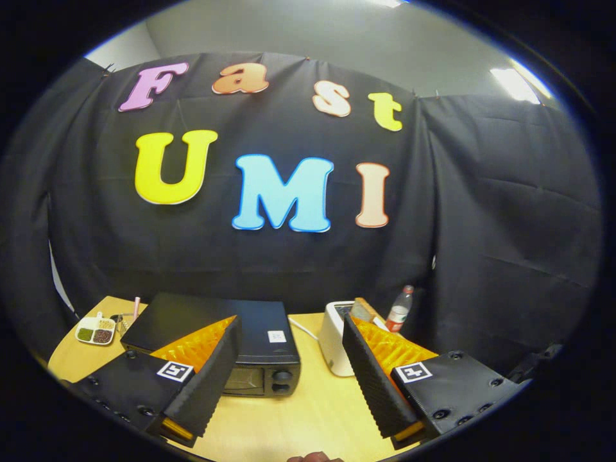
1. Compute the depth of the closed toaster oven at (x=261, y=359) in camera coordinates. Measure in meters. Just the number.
0.266
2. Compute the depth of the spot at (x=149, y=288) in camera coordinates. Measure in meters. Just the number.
0.597
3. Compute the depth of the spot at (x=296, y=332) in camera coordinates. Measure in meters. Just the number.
0.590
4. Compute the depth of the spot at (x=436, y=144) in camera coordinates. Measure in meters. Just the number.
0.772
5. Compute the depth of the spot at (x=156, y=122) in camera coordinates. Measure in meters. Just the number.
0.515
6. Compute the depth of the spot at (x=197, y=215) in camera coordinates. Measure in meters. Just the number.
0.635
